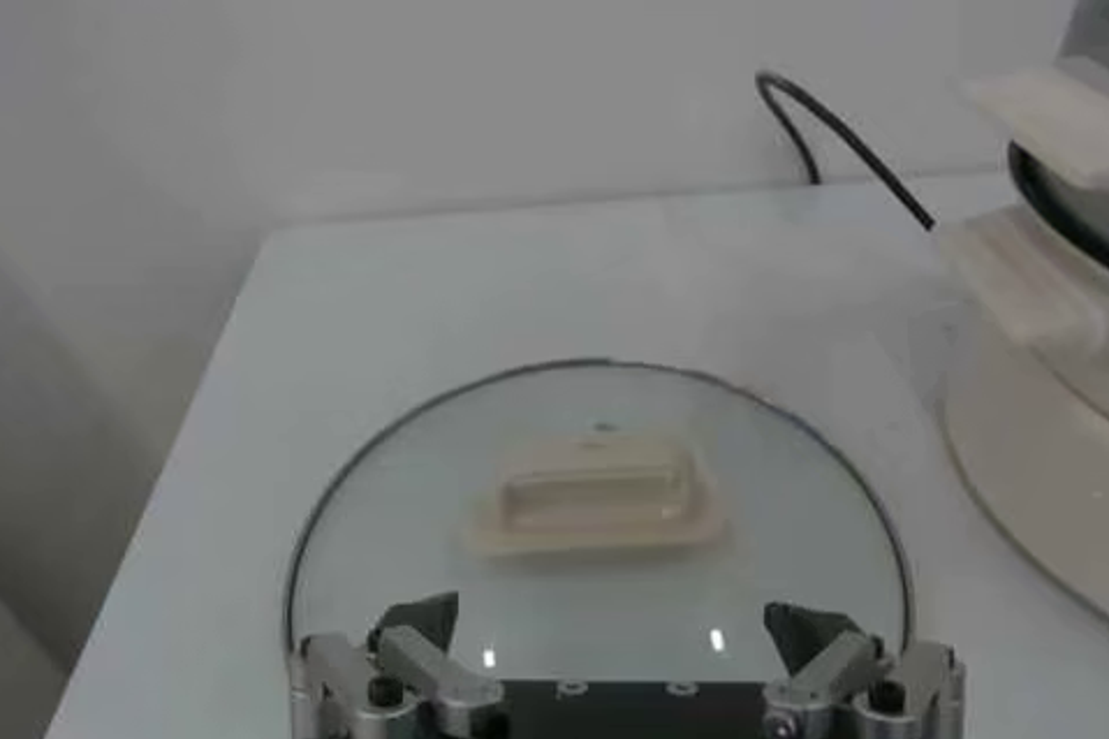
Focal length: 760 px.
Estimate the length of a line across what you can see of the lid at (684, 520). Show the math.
Real span ≈ 27.7 cm
Endpoints: (316, 520), (885, 520)
Apparent span = 885 − 316 = 569 px
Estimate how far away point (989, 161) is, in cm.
64.5
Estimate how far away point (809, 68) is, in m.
0.566
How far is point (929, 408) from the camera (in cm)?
42.4
